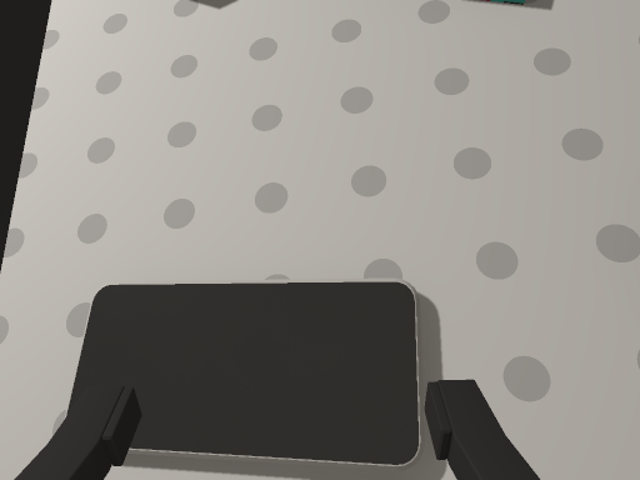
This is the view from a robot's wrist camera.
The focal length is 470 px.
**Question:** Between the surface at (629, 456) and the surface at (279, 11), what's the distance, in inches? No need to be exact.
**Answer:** Looks like 10in.

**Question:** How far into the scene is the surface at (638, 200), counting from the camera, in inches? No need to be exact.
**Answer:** The camera is 7in from the surface at (638, 200).

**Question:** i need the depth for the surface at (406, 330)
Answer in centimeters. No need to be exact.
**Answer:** The surface at (406, 330) sits about 18cm away.

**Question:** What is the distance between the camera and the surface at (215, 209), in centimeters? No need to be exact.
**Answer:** Roughly 23cm from the viewpoint.

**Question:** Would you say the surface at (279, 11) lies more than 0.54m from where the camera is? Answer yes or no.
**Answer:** no

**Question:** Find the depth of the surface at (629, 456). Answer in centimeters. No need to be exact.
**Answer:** I'd estimate 16cm.

